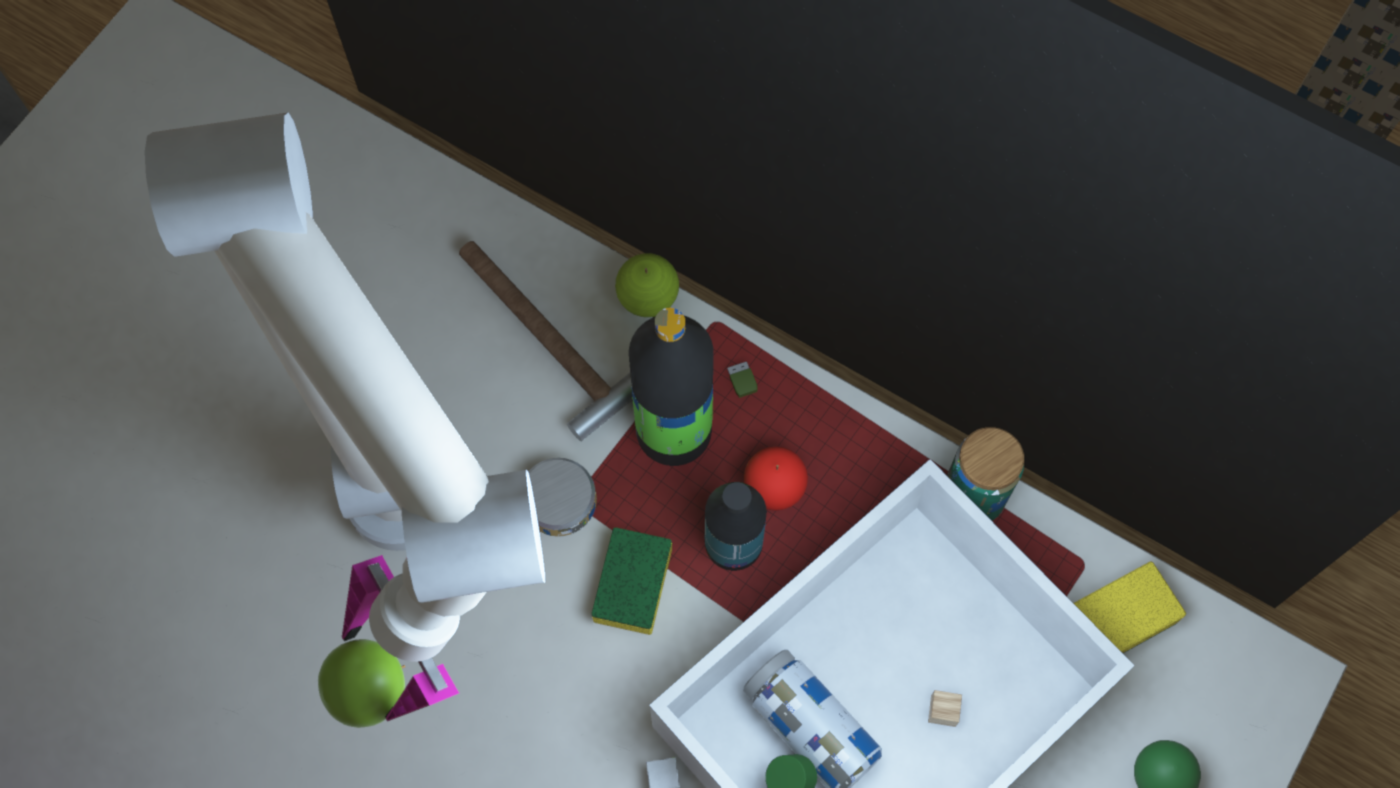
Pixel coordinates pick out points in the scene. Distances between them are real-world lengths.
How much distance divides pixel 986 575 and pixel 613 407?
0.463 m

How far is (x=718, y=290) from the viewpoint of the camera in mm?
2750

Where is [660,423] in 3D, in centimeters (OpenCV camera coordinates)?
(-4.3, 3.2, 183.5)

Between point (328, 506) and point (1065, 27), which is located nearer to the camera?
point (1065, 27)

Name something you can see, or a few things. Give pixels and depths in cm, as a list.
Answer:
- bottle (734, 526): 179.1 cm
- plug (742, 379): 198.8 cm

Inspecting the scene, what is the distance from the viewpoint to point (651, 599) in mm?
1868

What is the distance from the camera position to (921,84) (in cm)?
191.7

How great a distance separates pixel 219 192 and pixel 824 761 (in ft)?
2.986

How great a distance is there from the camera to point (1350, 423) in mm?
2011

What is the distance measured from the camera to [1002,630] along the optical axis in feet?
6.191

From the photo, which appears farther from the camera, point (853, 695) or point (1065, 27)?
point (853, 695)

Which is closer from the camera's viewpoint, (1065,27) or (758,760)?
(1065,27)

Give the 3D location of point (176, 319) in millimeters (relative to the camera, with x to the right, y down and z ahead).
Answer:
(-622, -89, 2026)

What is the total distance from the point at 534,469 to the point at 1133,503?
1.042 m

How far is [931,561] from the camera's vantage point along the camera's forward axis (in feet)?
6.285

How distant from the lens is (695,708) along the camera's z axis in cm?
185.5

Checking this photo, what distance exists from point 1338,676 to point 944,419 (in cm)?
90.5

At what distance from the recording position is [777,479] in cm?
188.6
